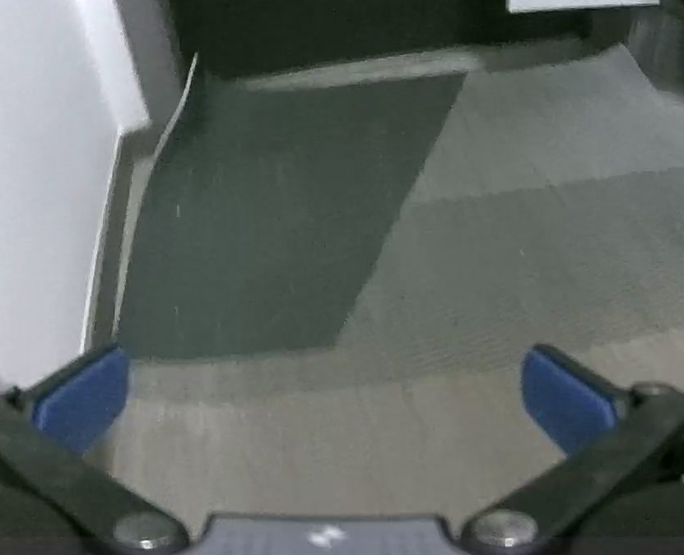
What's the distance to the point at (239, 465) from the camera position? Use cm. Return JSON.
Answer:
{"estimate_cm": 67.5}
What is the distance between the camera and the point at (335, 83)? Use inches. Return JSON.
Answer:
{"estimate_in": 46.8}
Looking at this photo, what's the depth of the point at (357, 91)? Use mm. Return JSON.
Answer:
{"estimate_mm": 1164}
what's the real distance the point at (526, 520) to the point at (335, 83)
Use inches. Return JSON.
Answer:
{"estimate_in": 47.2}
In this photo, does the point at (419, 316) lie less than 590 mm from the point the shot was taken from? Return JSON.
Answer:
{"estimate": false}
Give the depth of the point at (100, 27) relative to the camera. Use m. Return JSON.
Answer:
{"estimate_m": 0.888}
